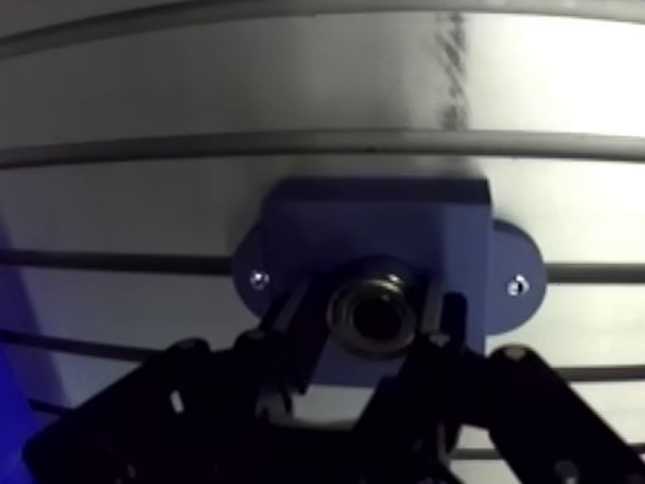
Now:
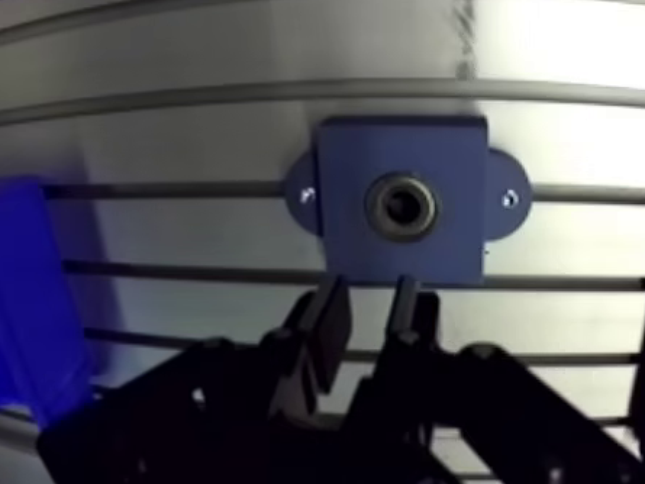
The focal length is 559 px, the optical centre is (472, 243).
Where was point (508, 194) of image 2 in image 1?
[515, 280]
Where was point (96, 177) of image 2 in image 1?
[20, 242]
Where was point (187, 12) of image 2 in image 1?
[103, 44]
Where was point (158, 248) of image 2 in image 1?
[95, 325]
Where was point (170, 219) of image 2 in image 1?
[104, 294]
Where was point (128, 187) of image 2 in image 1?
[57, 253]
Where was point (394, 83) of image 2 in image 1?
[363, 134]
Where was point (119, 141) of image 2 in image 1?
[40, 201]
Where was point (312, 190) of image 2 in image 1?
[263, 275]
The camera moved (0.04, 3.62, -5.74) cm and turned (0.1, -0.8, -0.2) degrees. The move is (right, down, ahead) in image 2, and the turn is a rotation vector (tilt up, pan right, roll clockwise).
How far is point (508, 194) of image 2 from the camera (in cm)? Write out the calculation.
Same point in image 1: (515, 280)
Lens distortion: small
Without the rotation = (515, 280) rotated by (-0.1, 0.8, 0.2) degrees = (523, 281)
Parallax in y = 281 - 194 = 87 px
Pixels from centre = 281 - 243 = 38 px
Depth = (focal length · move down - pixels from centre · move ahead) / parallax = (559 · 3.62 - 38 · (-5.74)) / 87 = (2023.58 - (-218.12)) / 87 = 2241.7 / 87 = 25.8 cm
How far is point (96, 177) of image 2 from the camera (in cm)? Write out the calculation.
Same point in image 1: (20, 242)
Lens distortion: too large to triangulate
Depth ≈ 26.1 cm
